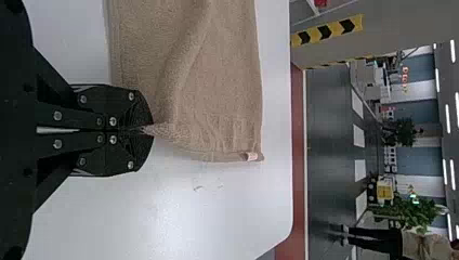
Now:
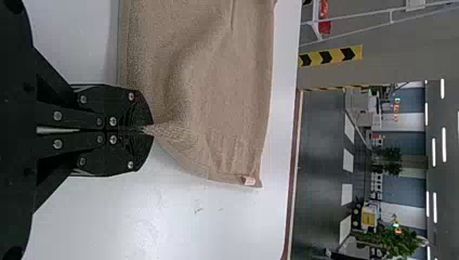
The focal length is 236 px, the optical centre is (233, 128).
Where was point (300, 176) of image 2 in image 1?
[310, 156]
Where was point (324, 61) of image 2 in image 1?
[323, 36]
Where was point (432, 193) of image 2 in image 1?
[449, 160]
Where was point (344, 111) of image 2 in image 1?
[350, 86]
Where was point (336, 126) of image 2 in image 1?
[343, 103]
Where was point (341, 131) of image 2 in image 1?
[349, 107]
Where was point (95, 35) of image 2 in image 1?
[68, 22]
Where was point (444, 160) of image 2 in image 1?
[458, 126]
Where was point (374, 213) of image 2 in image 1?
[389, 187]
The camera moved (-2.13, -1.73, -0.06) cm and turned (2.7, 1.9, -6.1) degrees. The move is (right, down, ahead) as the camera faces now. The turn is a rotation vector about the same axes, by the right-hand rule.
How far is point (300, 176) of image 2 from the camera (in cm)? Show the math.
In image 1: (310, 156)
Lens distortion: small
Corrected for the turn = (310, 156) rotated by (-2.7, -1.9, 6.1) degrees = (298, 175)
Shift in x = 298 − 300 = -2 px, too small to triangulate
Depth by eye ≈ 321.6 cm
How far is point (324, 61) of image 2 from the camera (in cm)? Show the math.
In image 1: (323, 36)
Lens distortion: small
Corrected for the turn = (323, 36) rotated by (-2.7, -1.9, 6.1) degrees = (321, 59)
Shift in x = 321 − 324 = -3 px, too small to triangulate
Depth by eye ≈ 219.8 cm
